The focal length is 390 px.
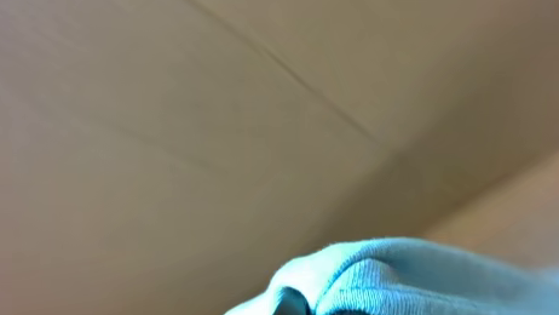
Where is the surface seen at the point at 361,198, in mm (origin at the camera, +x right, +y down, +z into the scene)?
(110, 54, 518)

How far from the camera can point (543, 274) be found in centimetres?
46.5

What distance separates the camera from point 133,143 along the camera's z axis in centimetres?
39.2

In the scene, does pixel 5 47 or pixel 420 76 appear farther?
pixel 420 76

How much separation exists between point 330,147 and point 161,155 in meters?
0.179

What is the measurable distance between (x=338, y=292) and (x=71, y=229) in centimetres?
46.3

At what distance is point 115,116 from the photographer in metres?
0.367

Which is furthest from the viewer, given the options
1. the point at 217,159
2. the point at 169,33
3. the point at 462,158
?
the point at 462,158

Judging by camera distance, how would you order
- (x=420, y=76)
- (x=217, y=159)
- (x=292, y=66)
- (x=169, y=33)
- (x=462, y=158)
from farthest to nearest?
(x=462, y=158)
(x=217, y=159)
(x=420, y=76)
(x=292, y=66)
(x=169, y=33)

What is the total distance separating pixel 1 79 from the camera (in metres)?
0.324

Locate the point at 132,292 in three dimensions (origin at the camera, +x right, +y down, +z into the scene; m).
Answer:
(-0.212, 0.197, 0.593)

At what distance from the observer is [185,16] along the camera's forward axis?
312 millimetres

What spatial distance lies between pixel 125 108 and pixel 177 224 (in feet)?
0.600

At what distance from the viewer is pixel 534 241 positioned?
1.612ft

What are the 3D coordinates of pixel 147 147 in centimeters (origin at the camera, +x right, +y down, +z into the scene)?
(-12.8, -1.0, 39.7)

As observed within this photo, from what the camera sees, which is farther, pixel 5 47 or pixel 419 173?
pixel 419 173

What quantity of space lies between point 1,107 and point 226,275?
369 mm

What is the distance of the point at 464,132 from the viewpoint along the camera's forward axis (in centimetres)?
45.4

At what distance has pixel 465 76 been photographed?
39.4 centimetres

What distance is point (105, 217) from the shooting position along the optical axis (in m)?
0.463

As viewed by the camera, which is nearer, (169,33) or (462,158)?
(169,33)

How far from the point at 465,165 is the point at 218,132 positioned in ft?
1.059

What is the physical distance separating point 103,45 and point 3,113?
0.108 meters
